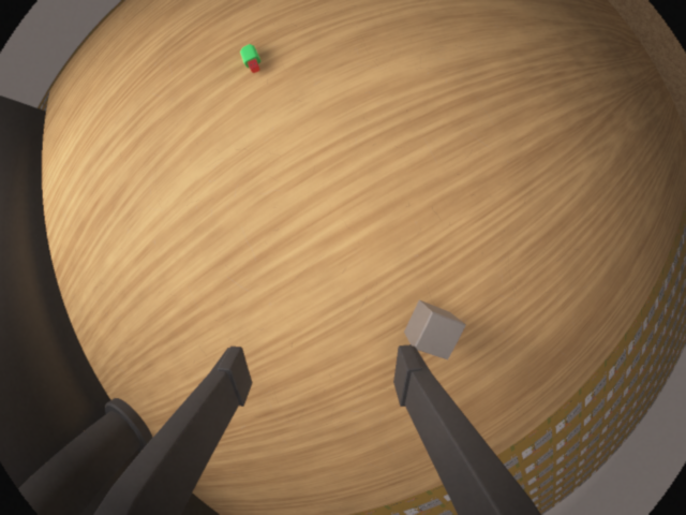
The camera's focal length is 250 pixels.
1. how far between the plug at pixel (251, 57) and the spot at pixel (266, 456)
(A) 21.9 centimetres
(B) 39.9 centimetres
B
2. Tell me the depth offset from the plug at pixel (251, 57) to the spot at pixel (266, 456).
(A) 1.3 centimetres
(B) 6.9 centimetres
(C) 2.3 centimetres
(D) 4.0 centimetres
D
3. Please report the distance between the lens and the block at pixel (433, 329).
(A) 3.9 centimetres
(B) 6.1 centimetres
(C) 9.5 centimetres
(D) 15.0 centimetres
D
4. How far is the spot at pixel (344, 281) from me, looking through this camera?
(A) 35.6 centimetres
(B) 68.8 centimetres
(C) 18.4 centimetres
(D) 133.0 centimetres
C
5. How far is the spot at pixel (245, 21) from where the picture was taken?
(A) 59.6 centimetres
(B) 16.9 centimetres
(C) 39.1 centimetres
(D) 25.7 centimetres
B
6. Distance from camera to the spot at pixel (447, 368): does it exceed 45 centimetres?
(A) No
(B) Yes
A
